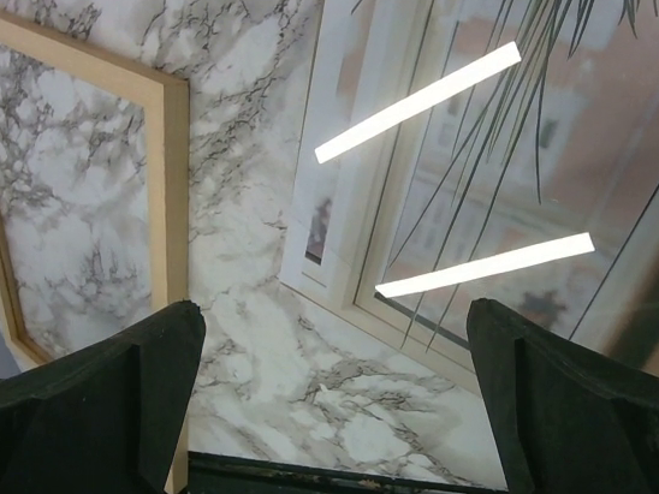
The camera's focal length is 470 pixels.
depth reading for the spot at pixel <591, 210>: 19.1cm
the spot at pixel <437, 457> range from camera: 29.6cm
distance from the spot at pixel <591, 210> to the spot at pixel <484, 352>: 9.9cm
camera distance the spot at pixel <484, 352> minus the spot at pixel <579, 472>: 5.6cm
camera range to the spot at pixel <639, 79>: 16.7cm
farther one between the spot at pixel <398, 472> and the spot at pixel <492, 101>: The spot at pixel <398, 472>
